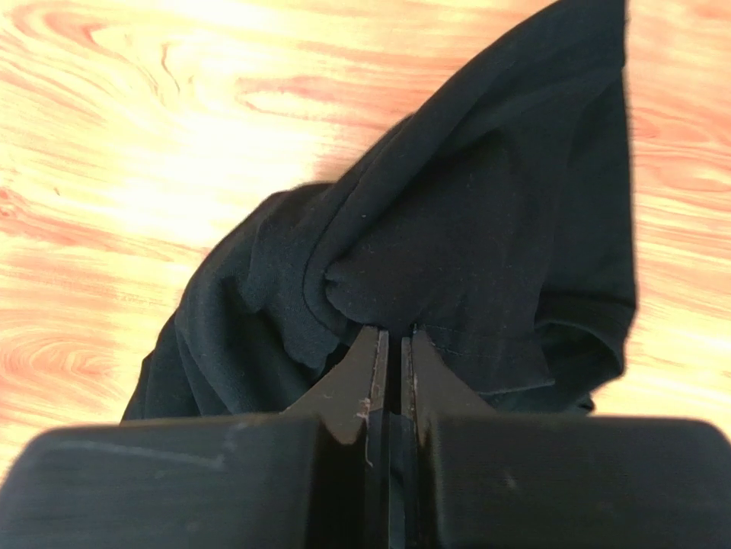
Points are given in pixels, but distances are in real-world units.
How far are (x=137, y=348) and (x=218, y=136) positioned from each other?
0.479 ft

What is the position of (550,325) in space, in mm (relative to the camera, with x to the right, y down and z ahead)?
(99, 27, 257)

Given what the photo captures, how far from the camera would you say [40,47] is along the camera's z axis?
10.38 inches

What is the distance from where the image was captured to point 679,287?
0.819 ft

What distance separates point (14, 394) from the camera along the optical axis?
0.35 meters

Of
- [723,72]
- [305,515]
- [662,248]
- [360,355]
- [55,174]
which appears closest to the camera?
[305,515]

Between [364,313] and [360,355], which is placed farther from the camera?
[364,313]

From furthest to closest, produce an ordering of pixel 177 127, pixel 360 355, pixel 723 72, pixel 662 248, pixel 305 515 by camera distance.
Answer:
pixel 177 127, pixel 662 248, pixel 723 72, pixel 360 355, pixel 305 515

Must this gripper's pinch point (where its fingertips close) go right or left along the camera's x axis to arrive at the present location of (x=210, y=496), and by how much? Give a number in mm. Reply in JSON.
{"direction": "left", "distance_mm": 20}

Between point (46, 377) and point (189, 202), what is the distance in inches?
6.53

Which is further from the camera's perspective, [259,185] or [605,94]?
[259,185]

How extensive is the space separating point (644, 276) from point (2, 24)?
35.8 cm

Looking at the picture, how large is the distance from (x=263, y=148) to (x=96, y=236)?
0.383 feet

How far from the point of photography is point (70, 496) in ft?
0.11

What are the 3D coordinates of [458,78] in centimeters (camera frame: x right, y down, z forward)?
(4.2, -8.8, 21.6)

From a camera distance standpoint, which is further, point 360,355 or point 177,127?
point 177,127

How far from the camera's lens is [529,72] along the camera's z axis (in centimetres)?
22.1

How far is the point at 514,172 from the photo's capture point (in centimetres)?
23.5

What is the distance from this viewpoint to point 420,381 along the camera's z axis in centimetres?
9.4

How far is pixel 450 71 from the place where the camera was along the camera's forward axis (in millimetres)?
234

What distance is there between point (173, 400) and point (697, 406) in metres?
0.31

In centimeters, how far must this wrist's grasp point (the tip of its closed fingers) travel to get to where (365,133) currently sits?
13.5

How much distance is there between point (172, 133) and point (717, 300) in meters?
0.30

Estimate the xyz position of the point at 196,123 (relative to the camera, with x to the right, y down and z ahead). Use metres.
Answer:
(-0.088, -0.079, 0.263)

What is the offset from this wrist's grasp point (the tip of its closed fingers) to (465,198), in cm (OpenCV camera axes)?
(3.8, -5.3, 8.4)

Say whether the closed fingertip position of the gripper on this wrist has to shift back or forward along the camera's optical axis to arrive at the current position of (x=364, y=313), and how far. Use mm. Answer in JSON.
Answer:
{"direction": "forward", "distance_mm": 76}

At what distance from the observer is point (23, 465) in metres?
0.04
